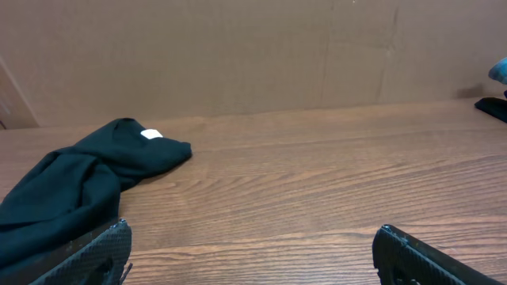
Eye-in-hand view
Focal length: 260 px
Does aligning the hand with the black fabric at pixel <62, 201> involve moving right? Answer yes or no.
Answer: No.
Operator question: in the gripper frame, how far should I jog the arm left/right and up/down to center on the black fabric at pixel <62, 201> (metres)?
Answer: Left: 0.250 metres, down: 0.142 metres.
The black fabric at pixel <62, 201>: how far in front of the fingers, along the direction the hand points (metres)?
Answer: 0.193 metres.
